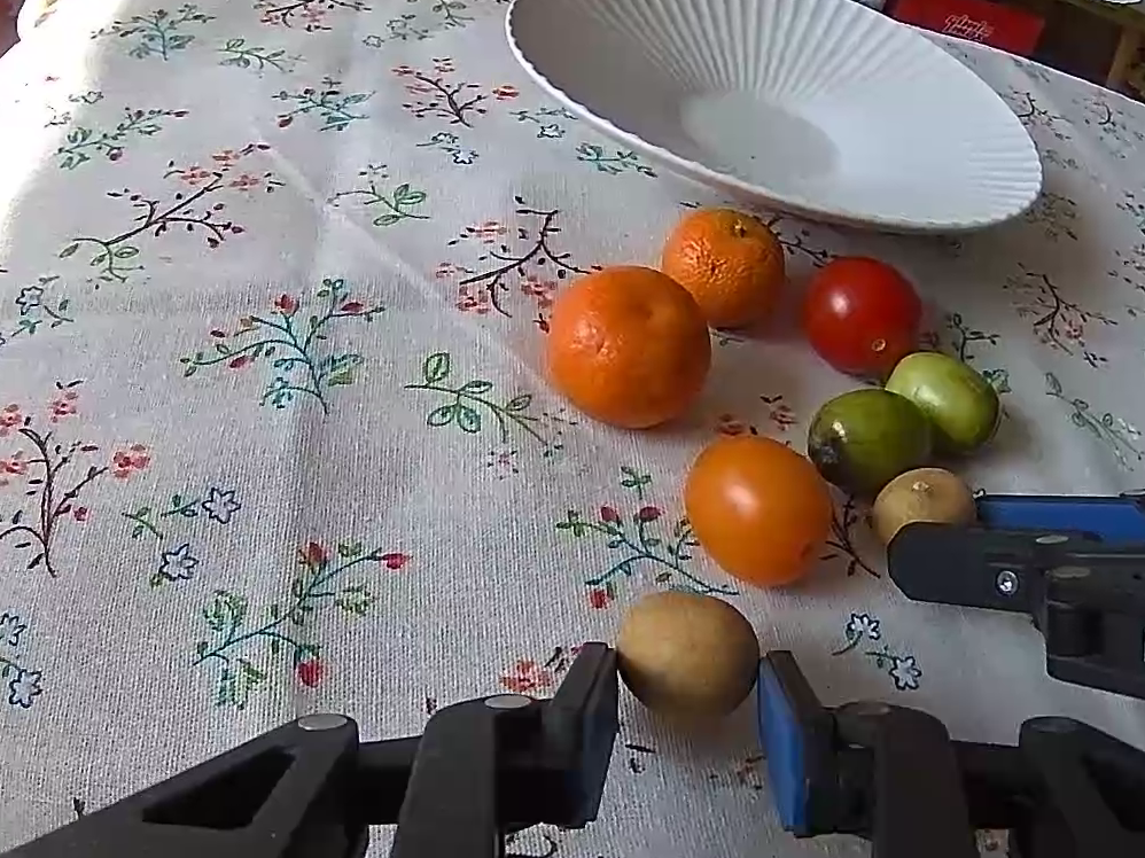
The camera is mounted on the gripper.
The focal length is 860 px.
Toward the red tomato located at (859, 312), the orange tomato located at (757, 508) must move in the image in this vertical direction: up.
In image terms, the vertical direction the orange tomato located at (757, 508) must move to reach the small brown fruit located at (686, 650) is down.
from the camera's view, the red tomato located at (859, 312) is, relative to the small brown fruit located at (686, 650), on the right.
